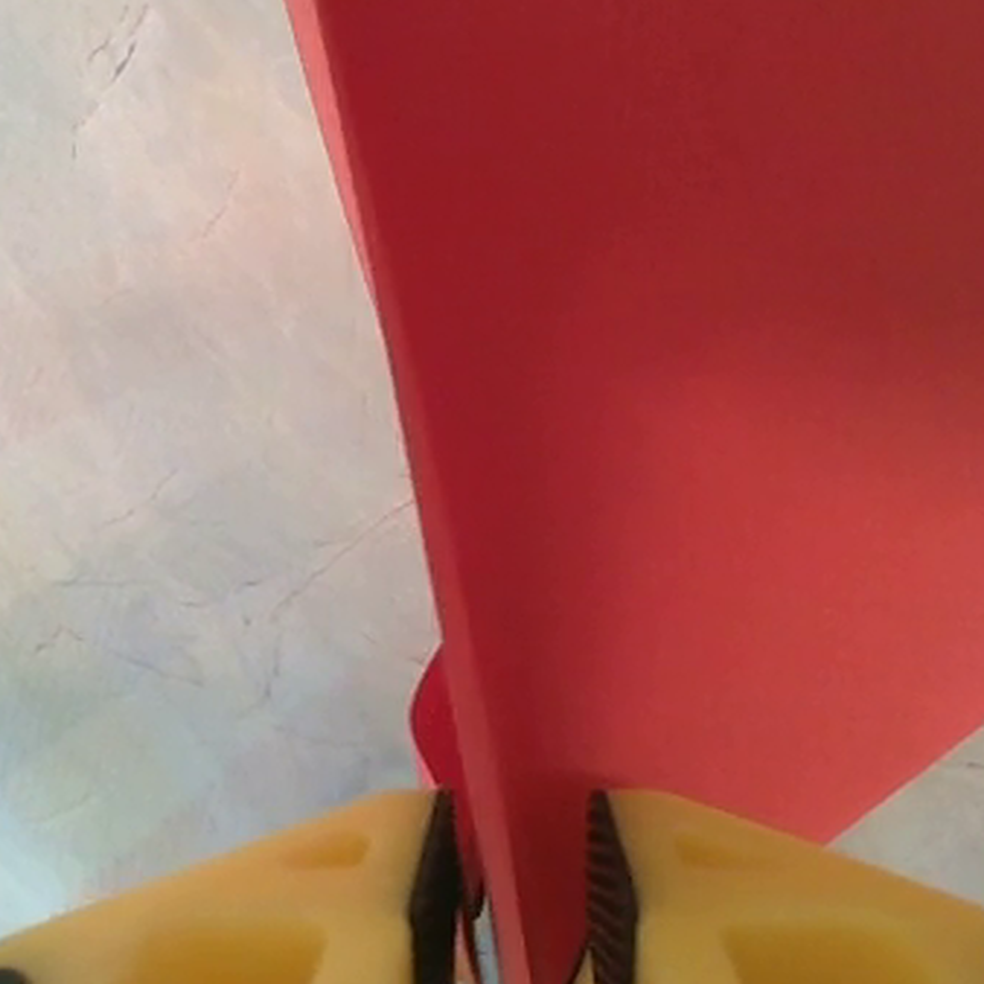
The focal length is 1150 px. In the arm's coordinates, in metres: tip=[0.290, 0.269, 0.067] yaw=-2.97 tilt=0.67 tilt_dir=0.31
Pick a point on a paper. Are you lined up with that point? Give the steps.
Paper: pixel (807, 237)
Where the gripper would land if lowered vertically: (519, 845)
Error right in the picture ~ 0.004 m
Error up in the picture ~ 0.043 m
Picture right, in the arm's axes = (cos(yaw), sin(yaw)) = (cos(-2.97), sin(-2.97)) = (-0.985, -0.171)
Picture up, in the arm's axes = (-sin(yaw), cos(yaw)) = (0.171, -0.985)
Move = error right * picture right + error up * picture up = 0.004 * (-0.985, -0.171) + 0.043 * (0.171, -0.985) = (0.003, -0.043) m
Goal = tip + move = (0.290, 0.269) + (0.003, -0.043) = (0.293, 0.226) m
Length of the move = sqrt(0.003**2 + (-0.043)**2) = 0.043 m
Lined up (within 0.02 m)? 0.043 >= 0.02, so no
